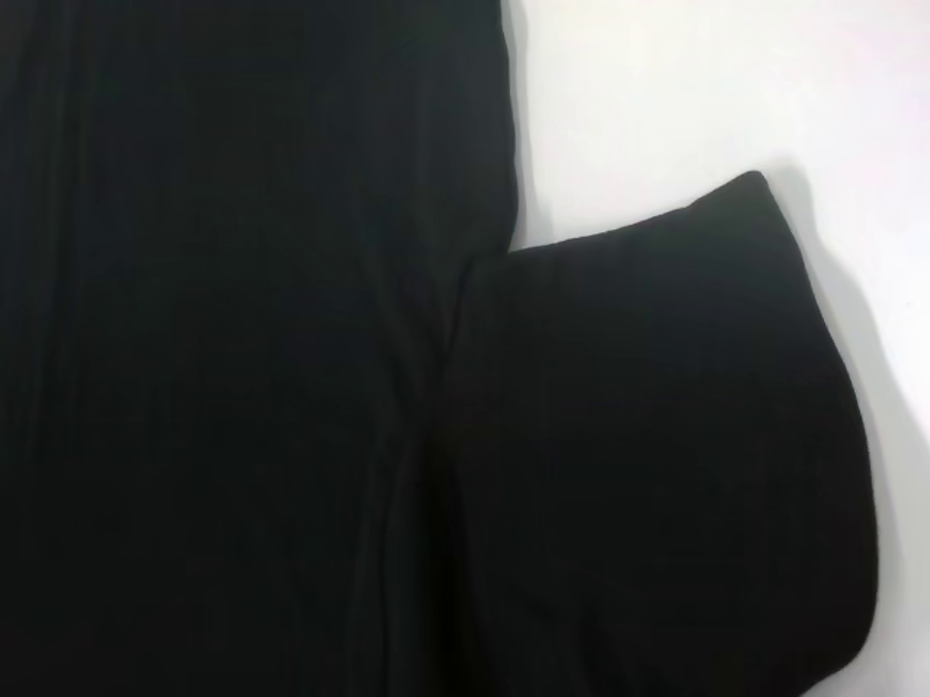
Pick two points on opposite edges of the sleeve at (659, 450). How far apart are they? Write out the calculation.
True size ≈ 11.0 cm
Edge pixels: (442, 482), (862, 422)
Size in pixels = √((862 - 442)² + (482 - 422)²) = 424 px
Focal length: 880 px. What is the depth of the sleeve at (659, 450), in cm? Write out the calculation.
Distance = focal length × true size / size in pixels = 880 × 11.0 / 424 = 22.8 cm
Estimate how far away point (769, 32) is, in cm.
23.6
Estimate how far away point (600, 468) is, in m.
0.22
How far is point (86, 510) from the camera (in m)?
0.34
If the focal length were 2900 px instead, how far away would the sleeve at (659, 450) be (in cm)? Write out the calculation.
Distance = focal length × true size / size in pixels = 2900 × 11.0 / 424 = 75.2 cm
